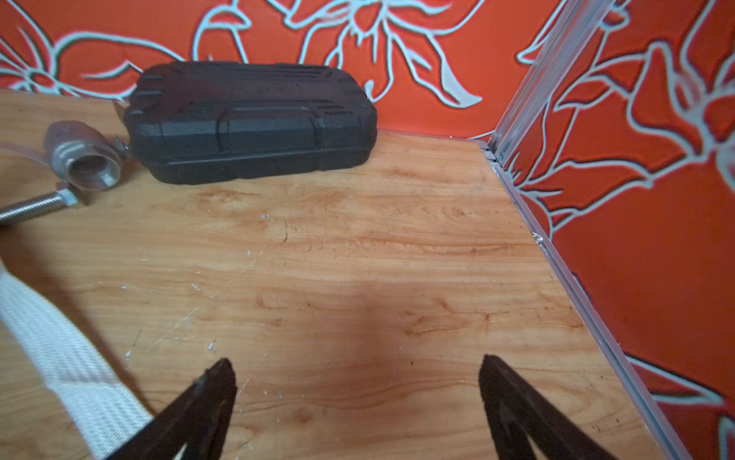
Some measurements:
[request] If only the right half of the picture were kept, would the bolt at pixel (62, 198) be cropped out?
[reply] yes
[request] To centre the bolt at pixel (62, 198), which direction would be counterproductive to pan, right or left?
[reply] right
